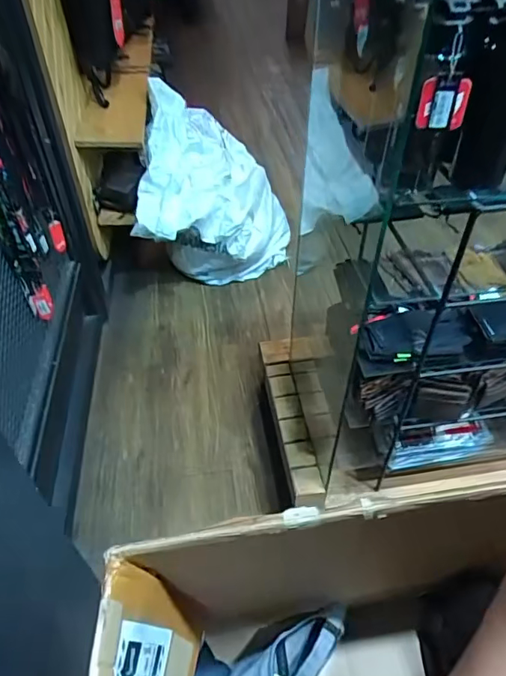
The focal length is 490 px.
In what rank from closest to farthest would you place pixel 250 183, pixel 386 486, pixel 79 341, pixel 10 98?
1. pixel 10 98
2. pixel 386 486
3. pixel 79 341
4. pixel 250 183

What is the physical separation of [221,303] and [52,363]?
93.2 centimetres

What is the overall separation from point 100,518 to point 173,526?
188 millimetres

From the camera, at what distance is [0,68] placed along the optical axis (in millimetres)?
1001

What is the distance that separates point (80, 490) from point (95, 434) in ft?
0.60

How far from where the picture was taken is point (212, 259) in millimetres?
1914

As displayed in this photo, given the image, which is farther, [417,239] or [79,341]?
[79,341]

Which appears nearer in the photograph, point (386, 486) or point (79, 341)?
point (386, 486)

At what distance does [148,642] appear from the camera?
470 millimetres

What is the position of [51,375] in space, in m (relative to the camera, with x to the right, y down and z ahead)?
(-0.483, 0.089, 1.164)

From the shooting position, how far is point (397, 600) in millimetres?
706

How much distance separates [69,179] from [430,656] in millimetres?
1504

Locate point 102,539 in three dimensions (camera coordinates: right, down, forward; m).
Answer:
(-0.380, 0.506, 1.223)

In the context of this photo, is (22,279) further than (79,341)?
No

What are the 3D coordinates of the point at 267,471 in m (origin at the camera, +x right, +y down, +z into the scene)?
(0.042, 0.383, 1.395)

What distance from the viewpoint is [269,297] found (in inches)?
78.90

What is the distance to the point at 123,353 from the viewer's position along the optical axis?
1723 millimetres

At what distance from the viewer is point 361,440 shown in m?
1.20

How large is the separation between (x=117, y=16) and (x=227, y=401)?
5.067 feet

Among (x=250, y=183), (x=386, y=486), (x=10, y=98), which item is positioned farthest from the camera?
(x=250, y=183)

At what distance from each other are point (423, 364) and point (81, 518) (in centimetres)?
93.2

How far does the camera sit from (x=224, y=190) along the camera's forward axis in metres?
1.86

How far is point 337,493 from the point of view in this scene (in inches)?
49.27
